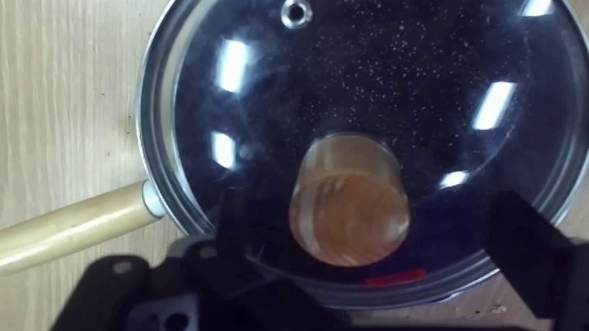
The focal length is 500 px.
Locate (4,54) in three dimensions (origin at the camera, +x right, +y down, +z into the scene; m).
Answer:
(-0.179, -0.069, 0.302)

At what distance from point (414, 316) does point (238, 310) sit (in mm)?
266

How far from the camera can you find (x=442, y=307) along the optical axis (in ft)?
1.07

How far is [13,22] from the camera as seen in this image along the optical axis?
0.952 ft

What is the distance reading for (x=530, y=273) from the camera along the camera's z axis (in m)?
0.14

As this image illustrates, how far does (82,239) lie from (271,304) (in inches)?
7.82

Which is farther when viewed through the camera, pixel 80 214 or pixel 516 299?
pixel 516 299

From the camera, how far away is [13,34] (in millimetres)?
294

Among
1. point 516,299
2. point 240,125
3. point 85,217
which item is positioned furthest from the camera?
point 516,299

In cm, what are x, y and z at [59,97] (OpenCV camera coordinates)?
(-14.8, -4.3, 31.0)

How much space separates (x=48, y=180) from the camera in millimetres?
346

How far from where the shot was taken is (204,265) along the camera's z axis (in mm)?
113

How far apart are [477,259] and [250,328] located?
14.2cm

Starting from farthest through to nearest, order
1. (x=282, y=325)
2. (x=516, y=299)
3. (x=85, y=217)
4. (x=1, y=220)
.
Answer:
(x=1, y=220)
(x=516, y=299)
(x=85, y=217)
(x=282, y=325)

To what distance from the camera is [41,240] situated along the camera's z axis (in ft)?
0.86

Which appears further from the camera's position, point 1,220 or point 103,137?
point 1,220

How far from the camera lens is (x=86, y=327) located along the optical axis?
92 mm

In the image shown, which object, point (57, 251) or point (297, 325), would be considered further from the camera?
point (57, 251)

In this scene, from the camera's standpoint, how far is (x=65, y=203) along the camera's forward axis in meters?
0.35

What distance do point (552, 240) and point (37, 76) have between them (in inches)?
11.63

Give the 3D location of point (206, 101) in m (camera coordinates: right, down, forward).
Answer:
(-0.034, -0.025, 0.191)

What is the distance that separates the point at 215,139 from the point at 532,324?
0.24m

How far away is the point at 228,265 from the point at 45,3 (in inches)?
9.46
